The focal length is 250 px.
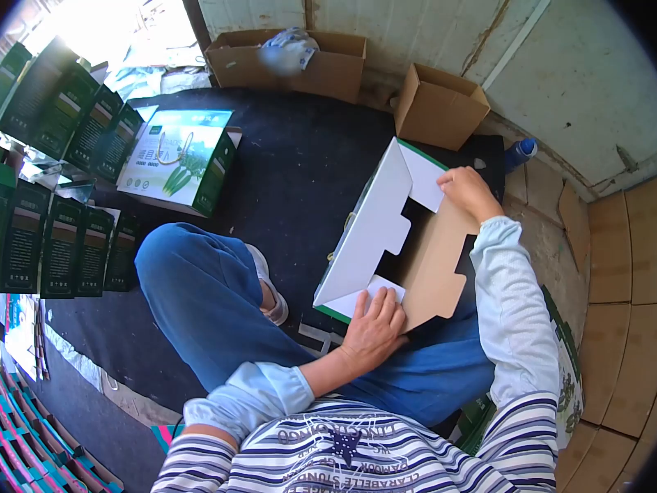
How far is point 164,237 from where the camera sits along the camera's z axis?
0.883 ft

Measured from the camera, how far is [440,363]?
13.69 inches

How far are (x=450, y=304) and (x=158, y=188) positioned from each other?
774mm

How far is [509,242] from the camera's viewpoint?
10.39 inches

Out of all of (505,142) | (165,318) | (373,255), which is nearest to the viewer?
(165,318)

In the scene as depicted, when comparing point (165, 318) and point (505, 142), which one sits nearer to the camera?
point (165, 318)

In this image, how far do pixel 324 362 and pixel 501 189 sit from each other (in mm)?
853

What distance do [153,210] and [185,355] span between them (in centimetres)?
65.9

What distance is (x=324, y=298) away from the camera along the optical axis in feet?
1.316

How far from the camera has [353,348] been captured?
35.0 centimetres

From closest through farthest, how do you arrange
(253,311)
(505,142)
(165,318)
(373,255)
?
(165,318), (253,311), (373,255), (505,142)

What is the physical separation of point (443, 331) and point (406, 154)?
0.342 meters

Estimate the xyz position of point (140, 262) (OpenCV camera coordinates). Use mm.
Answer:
(-239, 17, 257)

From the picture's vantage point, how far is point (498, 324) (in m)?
0.256

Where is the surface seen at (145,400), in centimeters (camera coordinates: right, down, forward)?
(-65.2, 54.5, 59.8)

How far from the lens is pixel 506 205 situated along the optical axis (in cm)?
77.2

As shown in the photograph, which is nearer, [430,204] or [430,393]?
[430,393]

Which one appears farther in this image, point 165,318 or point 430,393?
point 430,393

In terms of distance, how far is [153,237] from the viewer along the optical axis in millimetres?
268

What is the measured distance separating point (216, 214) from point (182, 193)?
0.151m

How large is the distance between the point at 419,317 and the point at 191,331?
329 millimetres

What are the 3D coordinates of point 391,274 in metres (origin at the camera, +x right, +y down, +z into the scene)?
(0.120, 0.052, 0.471)

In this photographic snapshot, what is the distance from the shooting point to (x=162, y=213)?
72.3 centimetres
